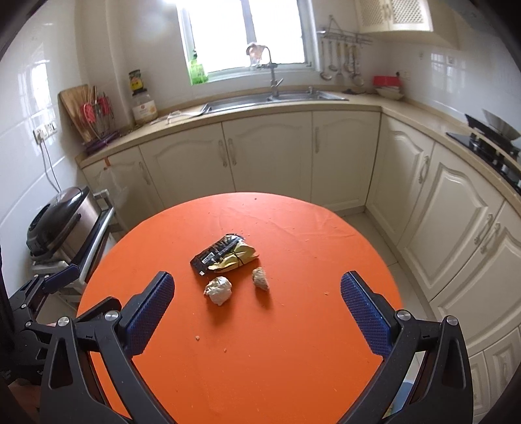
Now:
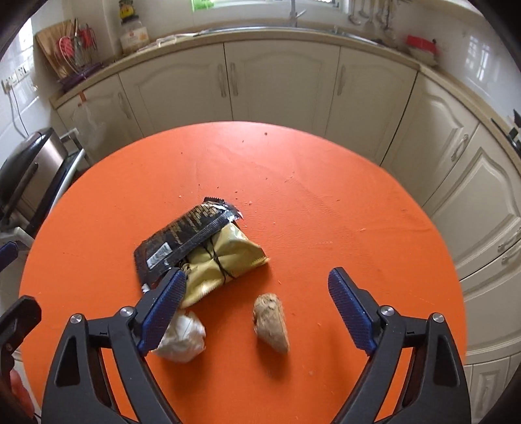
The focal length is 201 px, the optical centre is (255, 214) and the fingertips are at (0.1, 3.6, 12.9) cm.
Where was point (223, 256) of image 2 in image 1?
[238, 253]
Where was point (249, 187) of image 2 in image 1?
[248, 227]
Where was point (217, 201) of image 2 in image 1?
[233, 234]
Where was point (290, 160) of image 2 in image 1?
[268, 212]
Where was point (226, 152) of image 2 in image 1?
[234, 211]
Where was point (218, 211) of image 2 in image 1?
[234, 238]
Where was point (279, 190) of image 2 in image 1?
[262, 227]
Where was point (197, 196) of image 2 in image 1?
[222, 234]
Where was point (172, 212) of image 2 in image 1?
[211, 241]
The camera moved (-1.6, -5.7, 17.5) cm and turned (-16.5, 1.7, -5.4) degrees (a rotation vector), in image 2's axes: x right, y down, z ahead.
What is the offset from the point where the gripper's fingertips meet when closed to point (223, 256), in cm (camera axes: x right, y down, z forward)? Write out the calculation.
In image 1: (238, 253)
Lens distortion: small
Without the rotation = (238, 253) rotated by (16.5, -1.7, 5.4) degrees = (231, 193)
Shift in y = 193 - 256 = -63 px
Pixels from centre = 193 - 214 = -21 px
Depth = (focal length * move down - pixels from centre * move ahead) / shift = (201 * (-5.7) - (-21) * 17.5) / (-63) = (-1145.7 - (-367.5)) / (-63) = -778.2 / (-63) = 12.4 cm
Right of the camera = (x - centre x) * depth / focal length = (223 - 255) * 12.4 / 201 = -2.0 cm
Down from the camera = (y - centre y) * depth / focal length = (256 - 214) * 12.4 / 201 = 2.6 cm
Offset = (right, down, depth) - fingertips = (-2.0, 2.6, 12.4) - (0.1, 3.6, 12.9) = (-2.1, -1.0, -0.5) cm
Between the fingers? maybe
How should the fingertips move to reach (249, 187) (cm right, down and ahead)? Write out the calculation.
In image 1: (248, 227)
Lens distortion: too large to triangulate
Estimated depth ~ 18.3 cm
Right of the camera = (x - centre x) * depth / focal length = (249 - 255) * 18.3 / 201 = -0.5 cm
Down from the camera = (y - centre y) * depth / focal length = (187 - 214) * 18.3 / 201 = -2.5 cm
Offset = (right, down, depth) - fingertips = (-0.5, -2.5, 18.3) - (0.1, 3.6, 12.9) = (-0.6, -6.1, 5.4) cm
Between the fingers? no
